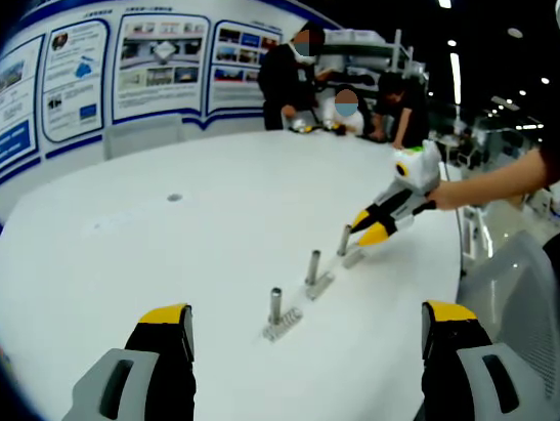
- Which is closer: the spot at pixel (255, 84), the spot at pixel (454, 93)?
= spot at pixel (255, 84)
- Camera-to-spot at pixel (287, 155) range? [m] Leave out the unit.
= 0.86
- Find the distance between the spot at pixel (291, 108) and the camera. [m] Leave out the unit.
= 1.37
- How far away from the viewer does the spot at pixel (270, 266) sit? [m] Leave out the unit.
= 0.33
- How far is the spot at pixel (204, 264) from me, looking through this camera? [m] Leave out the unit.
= 0.32
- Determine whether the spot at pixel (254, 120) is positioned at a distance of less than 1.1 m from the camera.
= no
